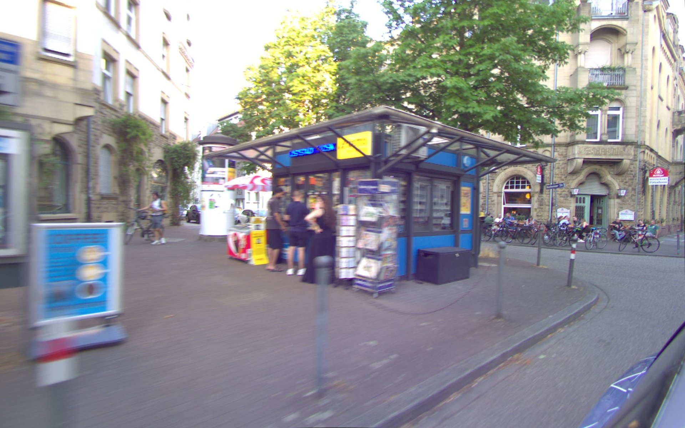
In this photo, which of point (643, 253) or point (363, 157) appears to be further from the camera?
point (643, 253)

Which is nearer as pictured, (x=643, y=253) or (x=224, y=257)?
(x=224, y=257)

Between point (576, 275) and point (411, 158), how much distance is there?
4.94 m

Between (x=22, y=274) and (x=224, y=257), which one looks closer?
(x=22, y=274)

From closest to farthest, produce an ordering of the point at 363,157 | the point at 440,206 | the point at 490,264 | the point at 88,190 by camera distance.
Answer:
the point at 363,157, the point at 440,206, the point at 490,264, the point at 88,190

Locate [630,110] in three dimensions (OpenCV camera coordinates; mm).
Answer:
(15801, -5158, 19095)

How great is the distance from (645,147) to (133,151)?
27026 millimetres

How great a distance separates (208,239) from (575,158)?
19774mm

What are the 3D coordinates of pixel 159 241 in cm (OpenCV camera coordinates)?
(-616, 106, 1222)

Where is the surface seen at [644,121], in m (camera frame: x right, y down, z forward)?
(17.21, -4.77, 19.89)

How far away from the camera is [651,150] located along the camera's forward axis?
20.3 metres

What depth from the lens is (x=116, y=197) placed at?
15.7 meters

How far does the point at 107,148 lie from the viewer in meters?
15.4

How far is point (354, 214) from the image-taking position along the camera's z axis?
240 inches

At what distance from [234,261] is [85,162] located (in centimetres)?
909

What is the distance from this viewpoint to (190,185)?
23.5m

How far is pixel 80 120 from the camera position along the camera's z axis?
13.0m

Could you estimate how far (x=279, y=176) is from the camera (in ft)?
28.9

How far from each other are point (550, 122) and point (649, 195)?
16923 millimetres

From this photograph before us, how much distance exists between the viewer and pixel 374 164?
243 inches

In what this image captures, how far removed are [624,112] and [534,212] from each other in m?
6.77

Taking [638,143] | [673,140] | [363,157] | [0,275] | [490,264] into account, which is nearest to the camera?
[0,275]

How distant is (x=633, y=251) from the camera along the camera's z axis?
47.9ft
